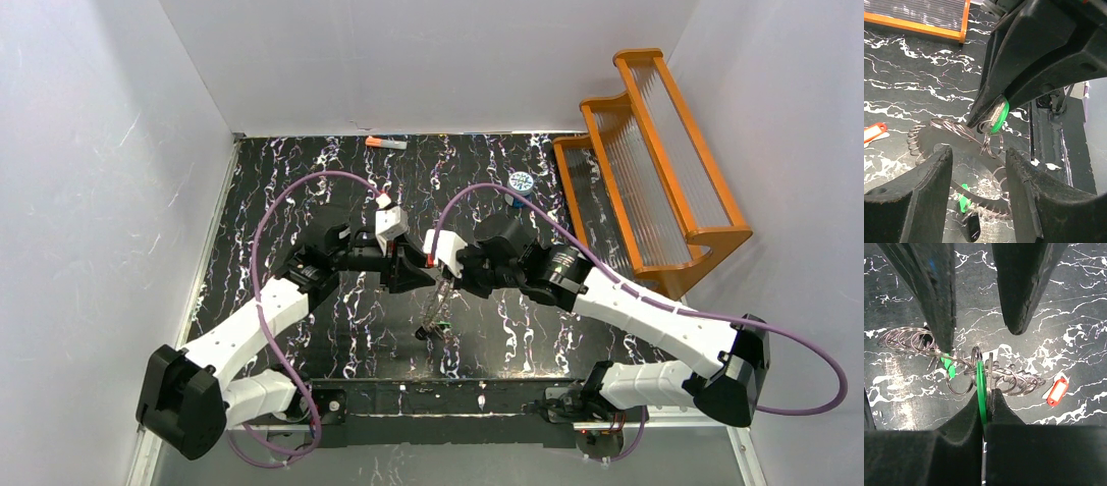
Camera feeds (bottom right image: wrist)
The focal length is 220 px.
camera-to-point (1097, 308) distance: 37 cm.
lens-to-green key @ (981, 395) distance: 10 cm.
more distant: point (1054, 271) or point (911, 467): Point (1054, 271).
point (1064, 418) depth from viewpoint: 36 cm.
